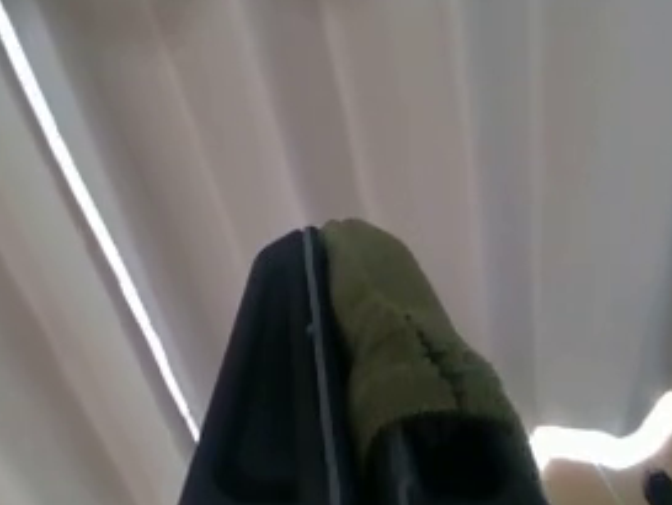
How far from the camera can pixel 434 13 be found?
725 mm

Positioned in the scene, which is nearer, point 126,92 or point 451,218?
point 126,92

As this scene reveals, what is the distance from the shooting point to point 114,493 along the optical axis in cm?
107.2

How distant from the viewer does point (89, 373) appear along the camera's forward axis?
923mm

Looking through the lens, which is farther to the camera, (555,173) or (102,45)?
(555,173)

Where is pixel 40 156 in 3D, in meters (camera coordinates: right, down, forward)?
(-0.266, -0.086, 0.714)

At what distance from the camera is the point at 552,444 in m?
1.19

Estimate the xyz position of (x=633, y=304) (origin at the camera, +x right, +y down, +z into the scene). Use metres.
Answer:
(0.360, 0.065, 1.015)

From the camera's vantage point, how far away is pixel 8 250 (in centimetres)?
81.9

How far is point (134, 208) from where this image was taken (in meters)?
0.77

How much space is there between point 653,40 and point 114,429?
738 millimetres

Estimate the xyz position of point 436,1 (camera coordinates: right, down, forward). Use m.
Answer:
(0.085, -0.215, 0.717)

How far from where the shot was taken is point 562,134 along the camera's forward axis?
2.816ft

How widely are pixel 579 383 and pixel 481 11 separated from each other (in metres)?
0.57

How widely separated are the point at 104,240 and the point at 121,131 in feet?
0.38

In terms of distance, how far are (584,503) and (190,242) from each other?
0.70 meters

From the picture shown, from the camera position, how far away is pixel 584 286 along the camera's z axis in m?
0.99

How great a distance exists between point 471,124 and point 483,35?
0.08 meters

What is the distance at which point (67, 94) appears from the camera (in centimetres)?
68.4

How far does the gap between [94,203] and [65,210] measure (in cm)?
2.8
